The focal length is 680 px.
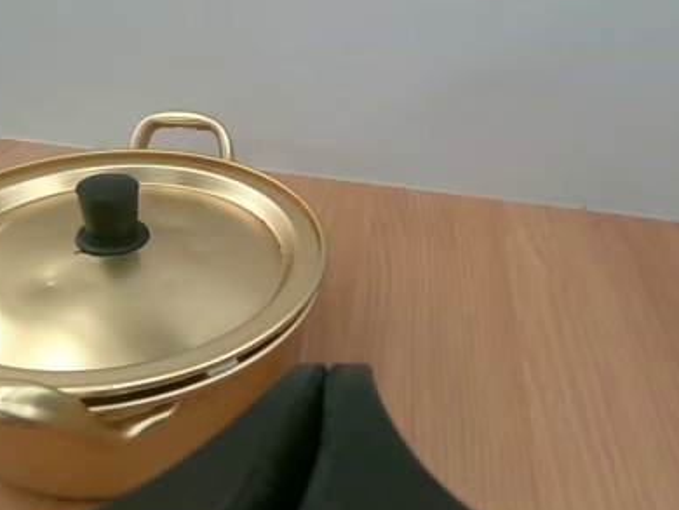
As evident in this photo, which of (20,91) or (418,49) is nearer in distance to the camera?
(418,49)

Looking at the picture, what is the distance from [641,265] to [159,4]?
0.358m

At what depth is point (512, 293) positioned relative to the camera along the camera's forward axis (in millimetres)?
394

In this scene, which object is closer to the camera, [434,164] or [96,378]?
[96,378]

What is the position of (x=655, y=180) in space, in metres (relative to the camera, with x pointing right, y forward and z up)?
(0.227, 0.465, 0.054)

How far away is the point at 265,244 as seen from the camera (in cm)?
29.8

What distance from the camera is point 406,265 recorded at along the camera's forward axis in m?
0.411

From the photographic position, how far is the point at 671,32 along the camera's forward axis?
407 mm

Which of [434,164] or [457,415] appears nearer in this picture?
[457,415]

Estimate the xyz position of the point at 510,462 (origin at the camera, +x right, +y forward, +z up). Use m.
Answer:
(0.074, 0.289, -0.089)

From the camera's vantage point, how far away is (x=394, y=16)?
1.405 feet

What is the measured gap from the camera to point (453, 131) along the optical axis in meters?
0.468

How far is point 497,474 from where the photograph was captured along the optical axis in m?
0.283

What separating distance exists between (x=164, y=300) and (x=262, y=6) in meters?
0.258

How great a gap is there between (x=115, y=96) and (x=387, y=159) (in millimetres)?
198

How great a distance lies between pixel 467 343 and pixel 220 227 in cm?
14.2

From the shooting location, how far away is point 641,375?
33.7 centimetres

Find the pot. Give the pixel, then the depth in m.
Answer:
(192,275), 0.263 m
